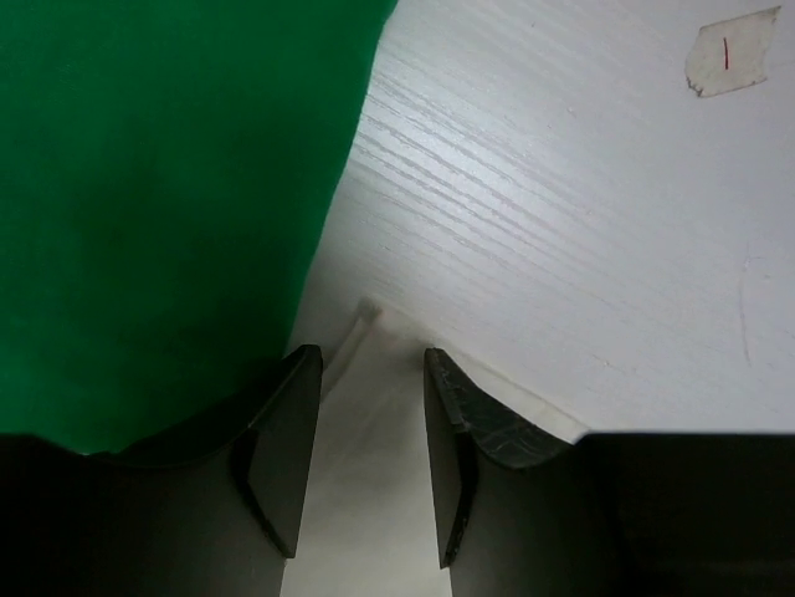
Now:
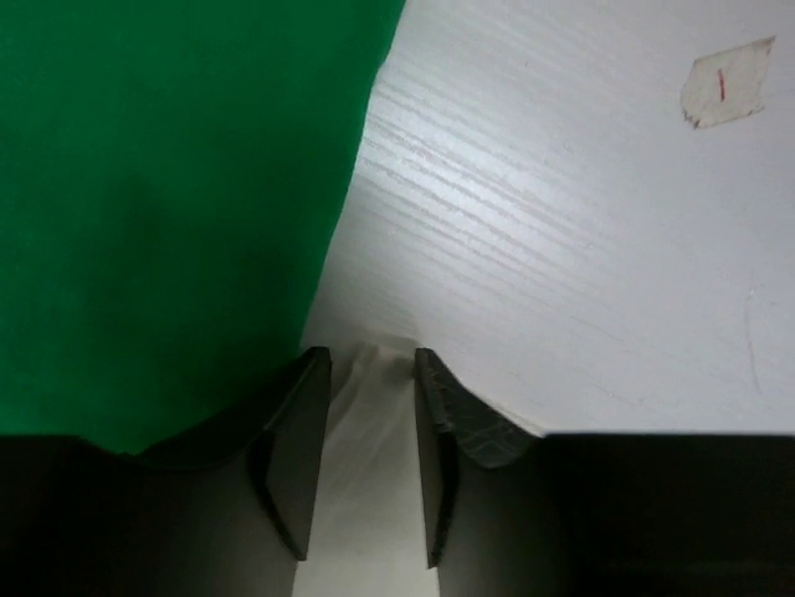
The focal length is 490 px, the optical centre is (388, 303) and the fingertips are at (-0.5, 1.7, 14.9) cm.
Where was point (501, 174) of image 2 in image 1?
[504, 137]
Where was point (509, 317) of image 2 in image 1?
[508, 283]
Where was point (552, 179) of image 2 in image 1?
[554, 144]
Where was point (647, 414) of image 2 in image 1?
[640, 384]
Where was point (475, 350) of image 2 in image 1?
[471, 314]
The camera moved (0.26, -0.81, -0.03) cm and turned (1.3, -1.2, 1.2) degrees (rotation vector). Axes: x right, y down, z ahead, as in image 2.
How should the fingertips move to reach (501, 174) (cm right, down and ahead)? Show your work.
Match in image 1: (504, 137)
Lens distortion: small
With the camera's turn undone = (504, 137) rotated by (-1.3, 1.2, -1.2) degrees = (511, 146)
Disparity in y = 146 - 174 = -28 px
Pixels from centre = 146 - 303 = -157 px
Depth = (focal length · move down - pixels from centre · move ahead) / disparity = (490 · (-0.81) - (-157) · (-0.03)) / (-28) = (-396.9 - 4.71) / (-28) = -401.61 / (-28) = 14.3 cm
Right of the camera = (x - centre x) · depth / focal length = (501 - 388) · 14.3 / 490 = 3.3 cm
Down from the camera = (y - centre y) · depth / focal length = (174 - 303) · 14.3 / 490 = -3.8 cm
Offset = (right, down, depth) - fingertips = (3.3, -3.8, 14.3) - (-0.5, 1.7, 14.9) = (3.8, -5.5, -0.6) cm
Between the fingers? no
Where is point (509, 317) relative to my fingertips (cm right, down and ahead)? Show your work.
Match in image 1: (508, 283)
Lens distortion: small
With the camera's turn undone = (508, 283) rotated by (-1.3, 1.2, -1.2) degrees = (519, 291)
Disparity in y = 291 - 317 = -26 px
Pixels from centre = 291 - 303 = -12 px
Depth = (focal length · move down - pixels from centre · move ahead) / disparity = (490 · (-0.81) - (-12) · (-0.03)) / (-26) = (-396.9 - 0.36) / (-26) = -397.26 / (-26) = 15.3 cm
Right of the camera = (x - centre x) · depth / focal length = (509 - 388) · 15.3 / 490 = 3.8 cm
Down from the camera = (y - centre y) · depth / focal length = (317 - 303) · 15.3 / 490 = 0.4 cm
Offset = (right, down, depth) - fingertips = (3.8, 0.4, 15.3) - (-0.5, 1.7, 14.9) = (4.3, -1.3, 0.4) cm
Between the fingers? maybe
